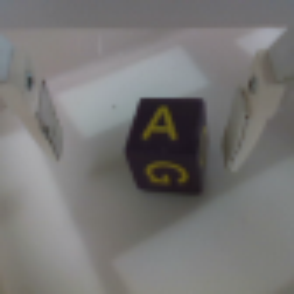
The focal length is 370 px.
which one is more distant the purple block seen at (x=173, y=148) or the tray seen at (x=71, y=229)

It's the tray.

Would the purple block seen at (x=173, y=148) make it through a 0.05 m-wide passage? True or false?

True

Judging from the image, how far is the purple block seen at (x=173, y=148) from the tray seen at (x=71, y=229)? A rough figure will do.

~0.06 m

